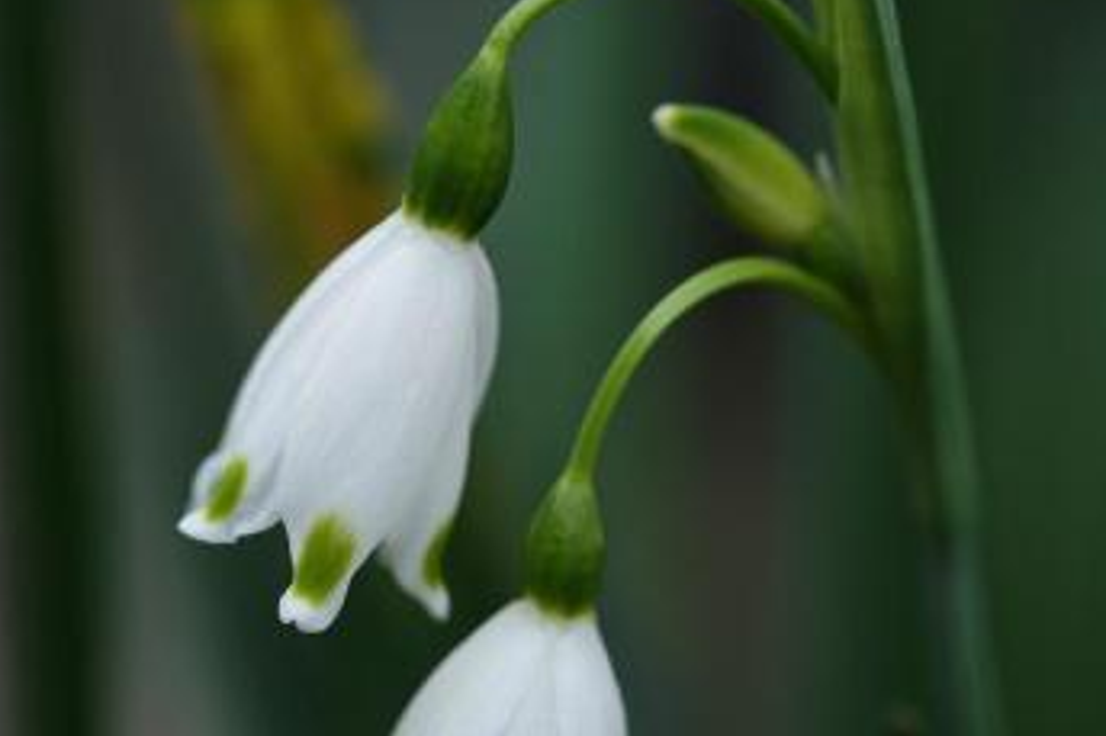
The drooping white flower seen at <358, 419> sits 6 in from the camera.
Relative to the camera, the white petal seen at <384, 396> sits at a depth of 6 in.
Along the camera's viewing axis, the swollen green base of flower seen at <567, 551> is 7 in out.
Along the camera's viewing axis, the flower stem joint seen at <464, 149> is 6 in out.
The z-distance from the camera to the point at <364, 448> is 6 in.
